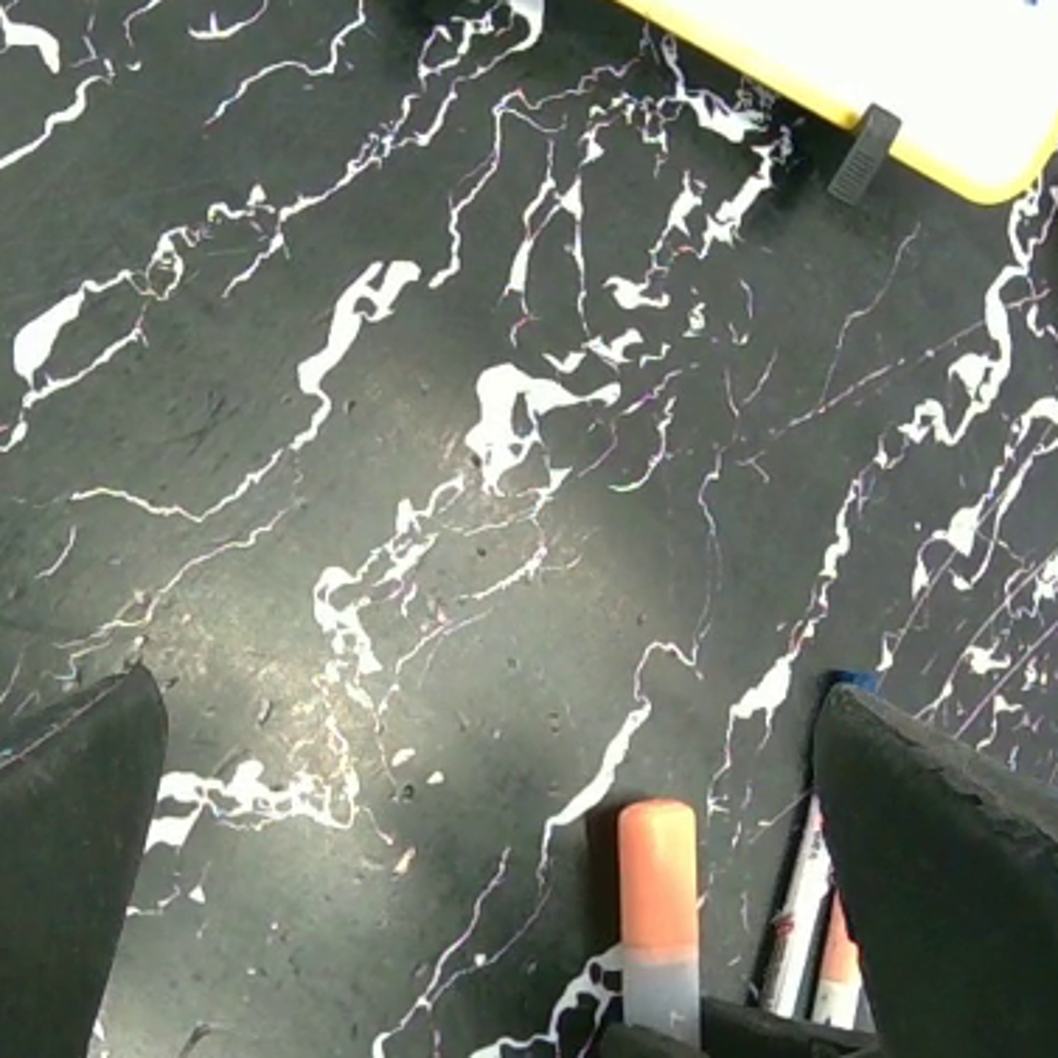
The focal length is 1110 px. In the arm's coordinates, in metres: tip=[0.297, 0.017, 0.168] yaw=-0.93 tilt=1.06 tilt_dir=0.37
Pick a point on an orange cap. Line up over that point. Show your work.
Orange cap: pixel (658, 832)
Where the gripper would land: (235, 703)
Gap right in the image: about 0.121 m
Gap up in the image: about -0.037 m
Image right, in the arm's axes = (cos(yaw), sin(yaw)) = (cos(-0.93), sin(-0.93)) = (0.598, -0.802)
Image up, in the arm's axes = (-sin(yaw), cos(yaw)) = (0.802, 0.598)
Move = gap right * image right + gap up * image up = 0.121 * (0.598, -0.802) + (-0.037) * (0.802, 0.598) = (0.043, -0.119) m
Goal = tip + move = (0.297, 0.017) + (0.043, -0.119) = (0.340, -0.102) m
Length of the move = sqrt(0.043^2 + (-0.119)^2) = 0.127 m
Lined up to begin with (within 0.02 m)? 0.127 >= 0.02, so no
